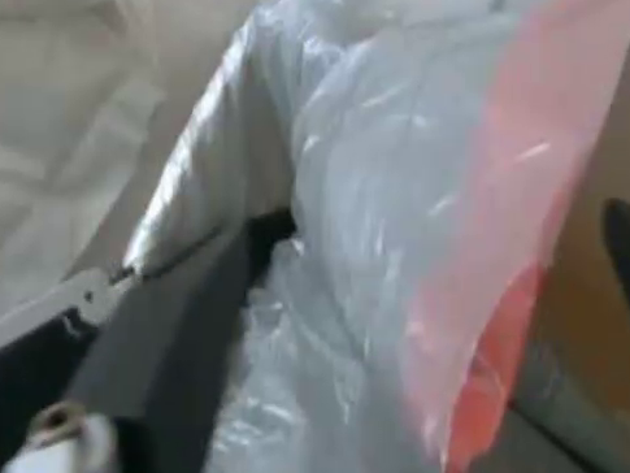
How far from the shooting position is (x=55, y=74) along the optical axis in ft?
1.332

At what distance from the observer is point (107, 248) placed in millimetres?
458

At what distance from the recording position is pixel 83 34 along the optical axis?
0.407 m

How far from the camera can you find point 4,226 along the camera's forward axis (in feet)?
1.344

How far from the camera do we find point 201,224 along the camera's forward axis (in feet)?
0.693

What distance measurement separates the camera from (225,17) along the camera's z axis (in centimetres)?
53.7
